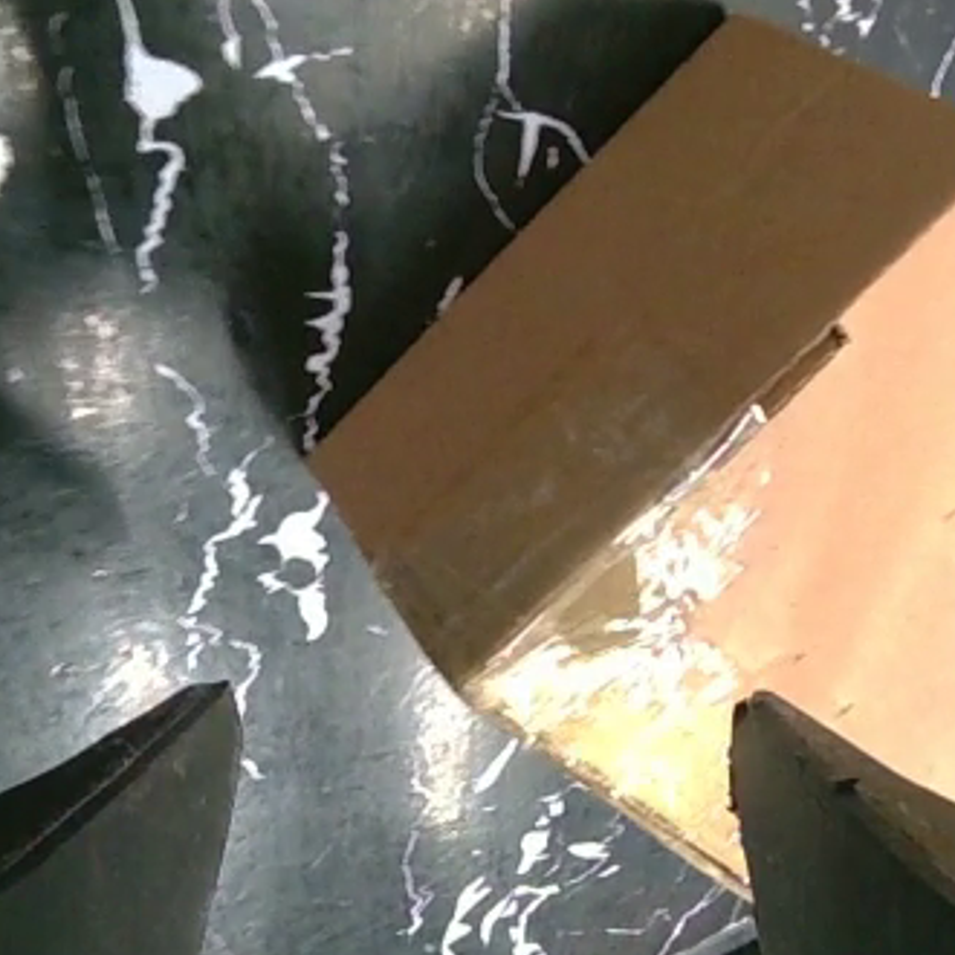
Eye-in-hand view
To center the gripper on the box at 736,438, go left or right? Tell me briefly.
Should be right.
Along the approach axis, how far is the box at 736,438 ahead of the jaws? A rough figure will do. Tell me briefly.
16 millimeters along the approach axis.
